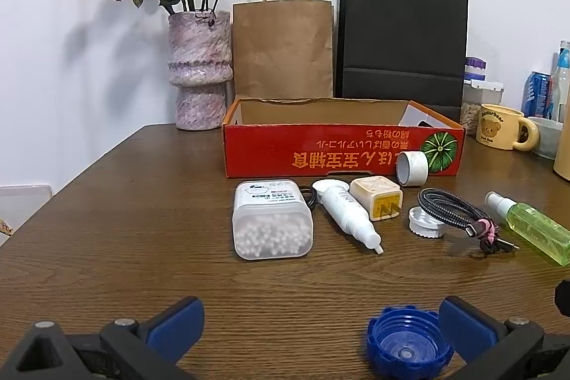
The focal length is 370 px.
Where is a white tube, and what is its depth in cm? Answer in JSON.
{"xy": [347, 212], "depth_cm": 34.0}
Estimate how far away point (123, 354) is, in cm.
7.3
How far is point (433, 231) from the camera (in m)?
0.345
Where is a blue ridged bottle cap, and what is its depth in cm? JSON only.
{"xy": [408, 348], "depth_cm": 20.2}
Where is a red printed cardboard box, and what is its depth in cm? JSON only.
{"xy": [270, 138], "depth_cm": 45.4}
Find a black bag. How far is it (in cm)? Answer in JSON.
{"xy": [402, 29], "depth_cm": 65.6}
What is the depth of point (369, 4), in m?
0.634
